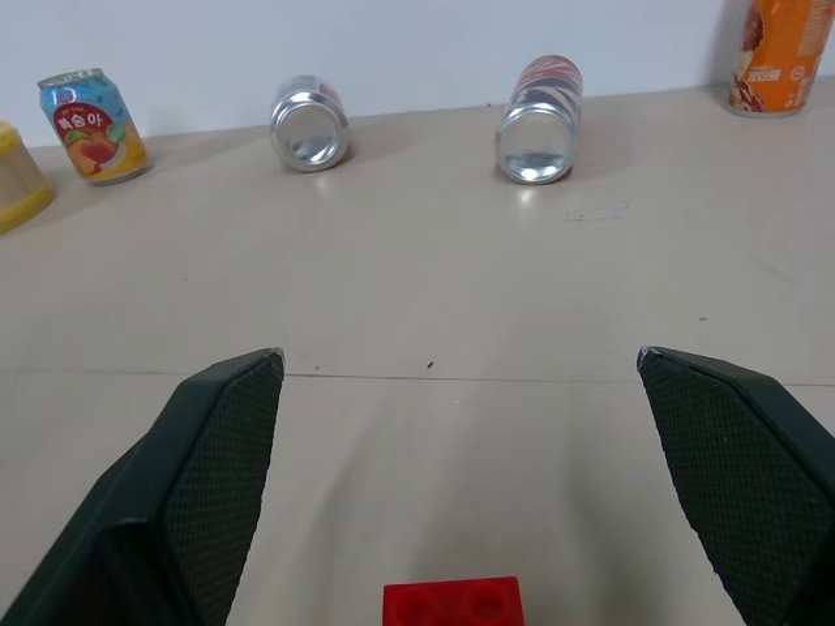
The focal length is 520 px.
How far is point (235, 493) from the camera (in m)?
0.075
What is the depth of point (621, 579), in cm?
12.6
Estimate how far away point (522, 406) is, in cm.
19.7
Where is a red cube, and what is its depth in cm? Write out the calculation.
Location: (450, 604)
Edge pixels: (382, 601), (521, 601)
Span in the image = 521 - 382 = 139 px
Physical span ~ 3.0 cm
Distance from the camera = focal length * physical span / span in the image = 520 * 3.0 / 139 = 11.2 cm
